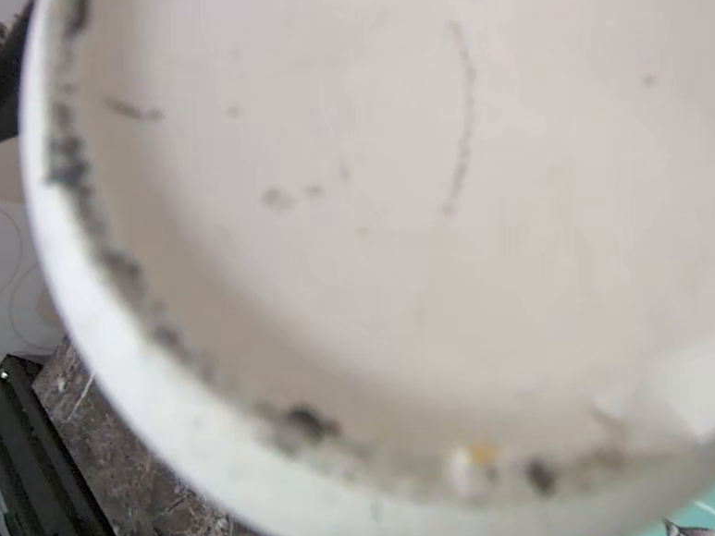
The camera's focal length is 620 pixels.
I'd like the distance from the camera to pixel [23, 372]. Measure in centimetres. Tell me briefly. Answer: Pixel [23, 372] has a depth from the camera of 64.9 cm.
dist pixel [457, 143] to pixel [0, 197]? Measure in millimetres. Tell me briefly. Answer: The segment joining pixel [457, 143] and pixel [0, 197] has a length of 647 mm.
